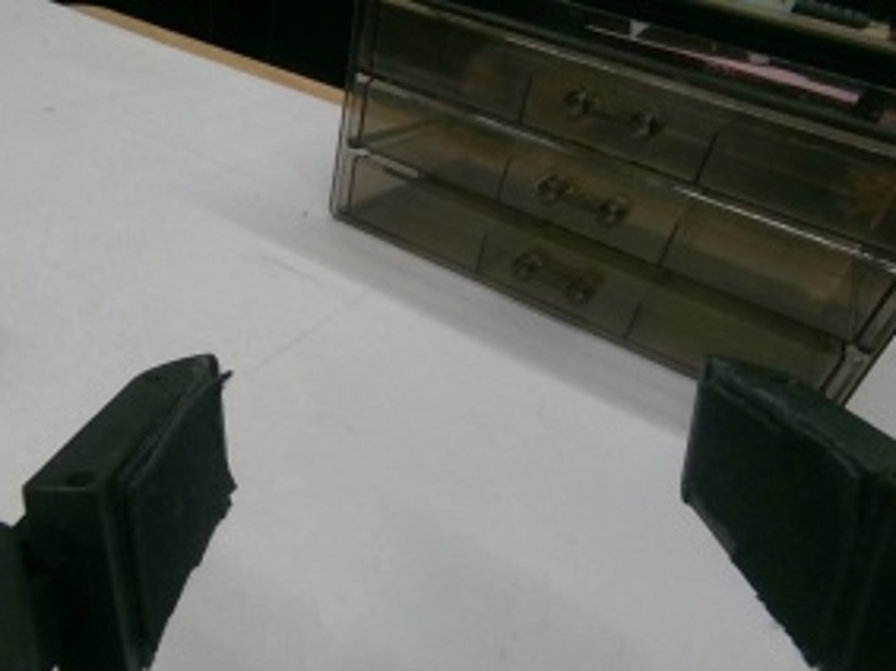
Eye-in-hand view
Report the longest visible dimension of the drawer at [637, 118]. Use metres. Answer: 0.067
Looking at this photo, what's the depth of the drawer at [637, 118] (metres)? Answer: 0.245
